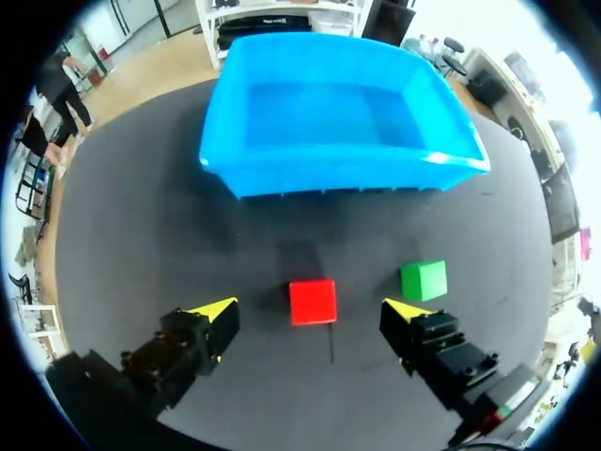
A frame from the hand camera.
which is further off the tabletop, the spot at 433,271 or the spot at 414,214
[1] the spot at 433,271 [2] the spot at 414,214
1
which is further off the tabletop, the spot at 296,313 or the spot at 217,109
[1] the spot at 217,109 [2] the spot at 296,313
1
